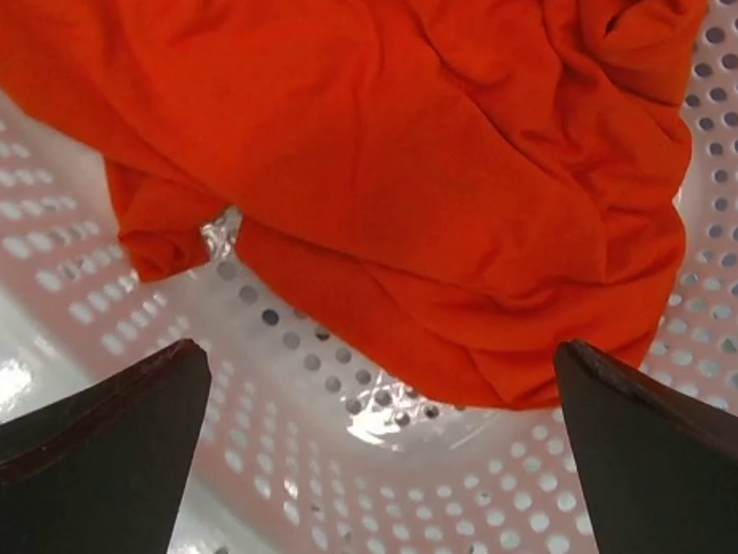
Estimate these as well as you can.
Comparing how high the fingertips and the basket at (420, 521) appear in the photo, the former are higher.
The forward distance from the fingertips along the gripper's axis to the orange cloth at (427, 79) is 104 millimetres.
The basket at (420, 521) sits 218 millimetres from the camera.
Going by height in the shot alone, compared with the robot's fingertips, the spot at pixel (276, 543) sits lower.
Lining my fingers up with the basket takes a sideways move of 14 millimetres to the right.
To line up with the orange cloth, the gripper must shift right.
